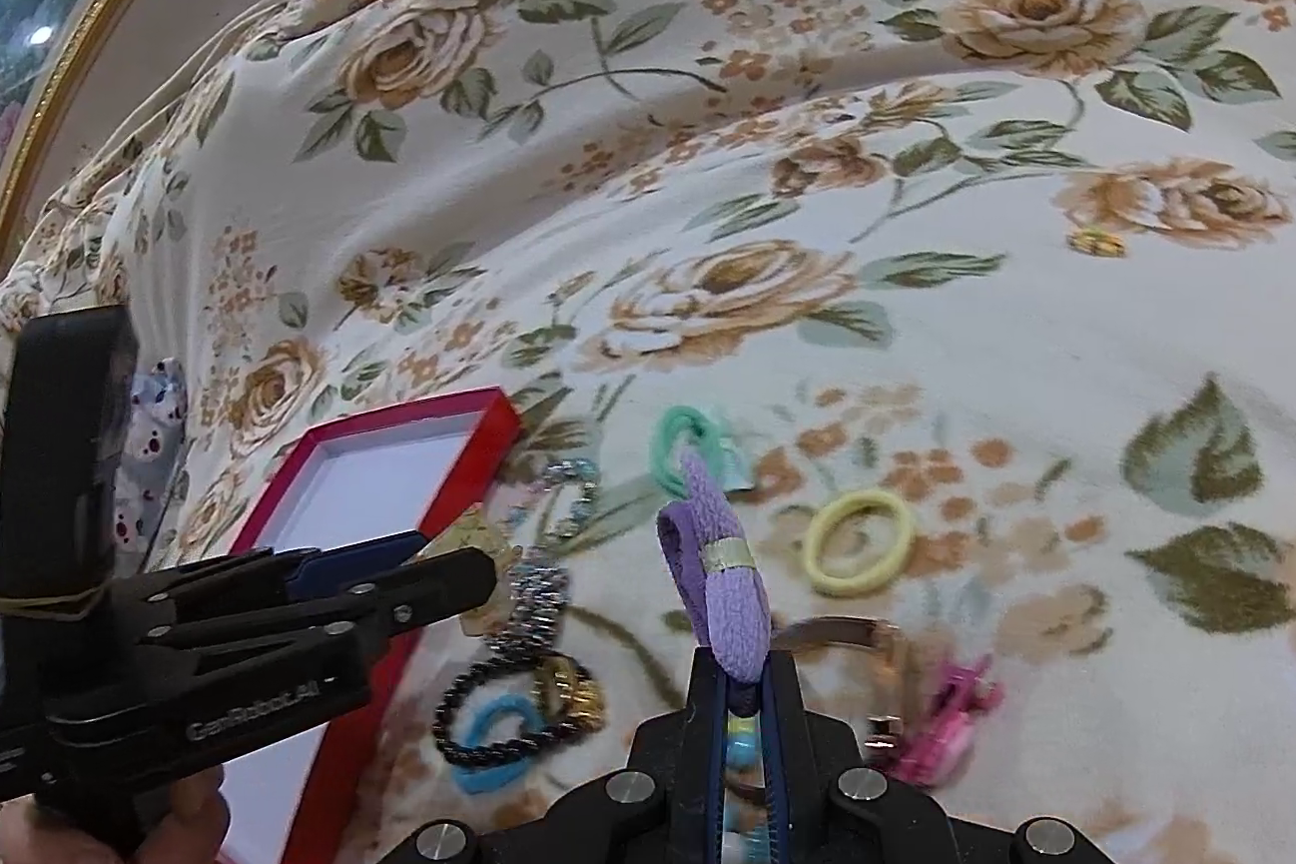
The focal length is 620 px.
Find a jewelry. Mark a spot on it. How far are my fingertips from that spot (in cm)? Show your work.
Where the fingertips would meet: at (740, 675), depth ≈ 12.9 cm
Jewelry: at (870, 499), depth ≈ 20.5 cm
Ahead = object depth - fingertip depth = 20.5 - 12.9 = 7.6 cm
Right of the fingertips ≈ 4.5 cm
Down from the fingertips ≈ -3.9 cm
Total distance = sqrt(ahead^2 + right^2 + down^2) = sqrt(7.6^2 + 4.5^2 + (-3.9)^2) = 9.7 cm
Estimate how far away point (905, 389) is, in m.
0.234
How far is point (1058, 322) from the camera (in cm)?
22.5
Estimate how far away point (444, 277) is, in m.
0.523
